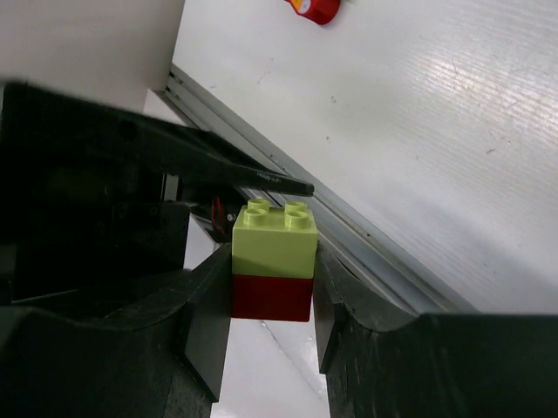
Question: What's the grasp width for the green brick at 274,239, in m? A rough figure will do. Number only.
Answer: 0.03

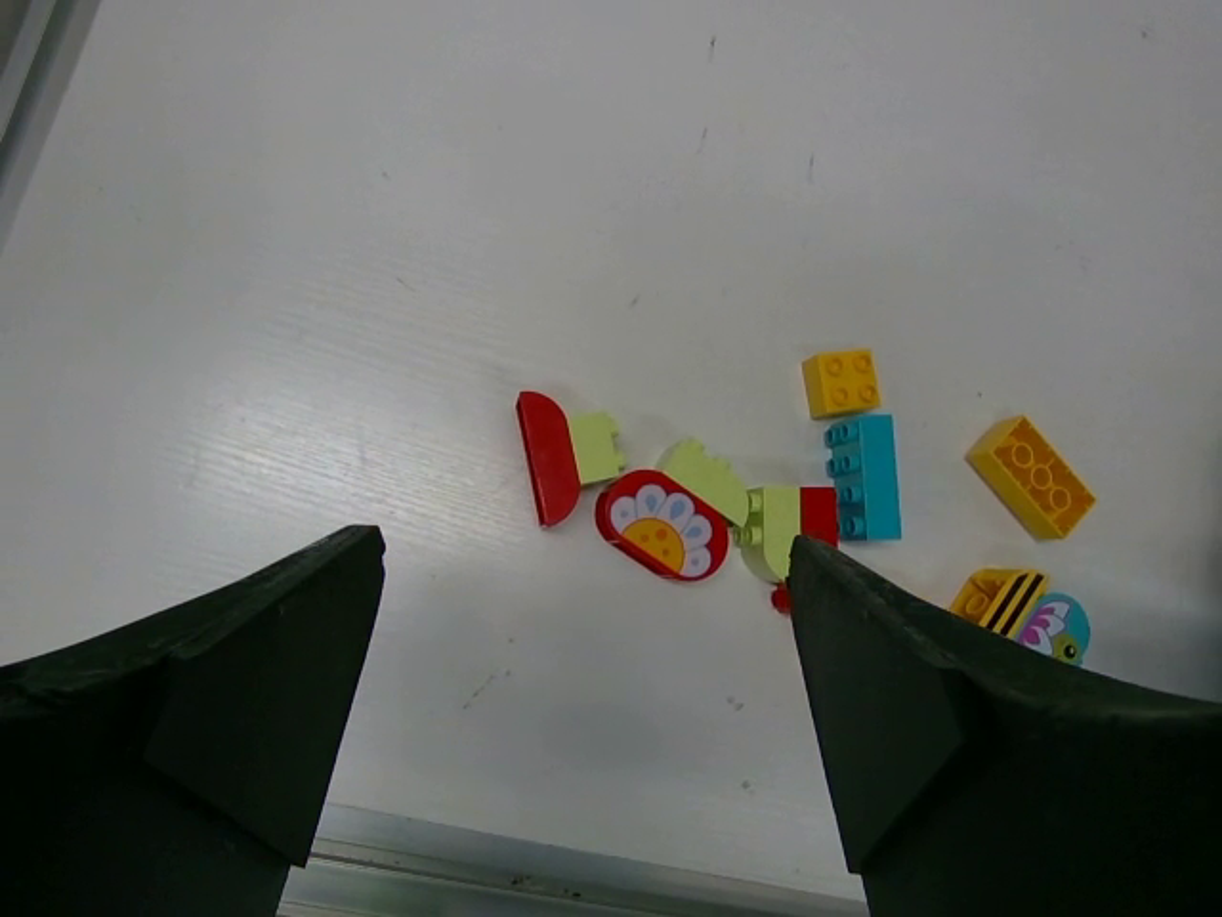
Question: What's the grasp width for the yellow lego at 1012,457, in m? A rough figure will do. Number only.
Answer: 0.04

